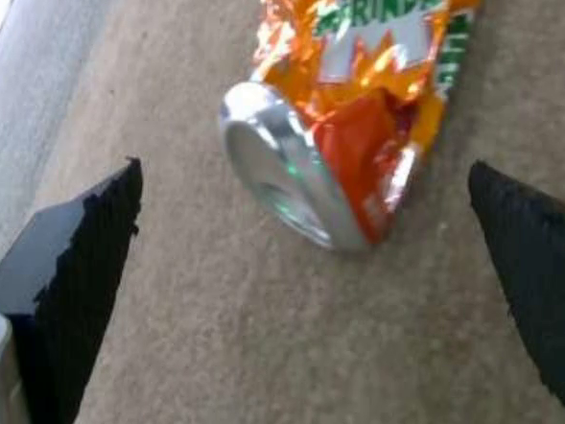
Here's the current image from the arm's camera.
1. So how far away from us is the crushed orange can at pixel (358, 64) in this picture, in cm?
15.8 centimetres.
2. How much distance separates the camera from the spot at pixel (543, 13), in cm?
That's 14.5 centimetres.
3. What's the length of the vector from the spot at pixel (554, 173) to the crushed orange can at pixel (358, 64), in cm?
Around 6.4 centimetres.
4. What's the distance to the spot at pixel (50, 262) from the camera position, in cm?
That's 9.1 centimetres.
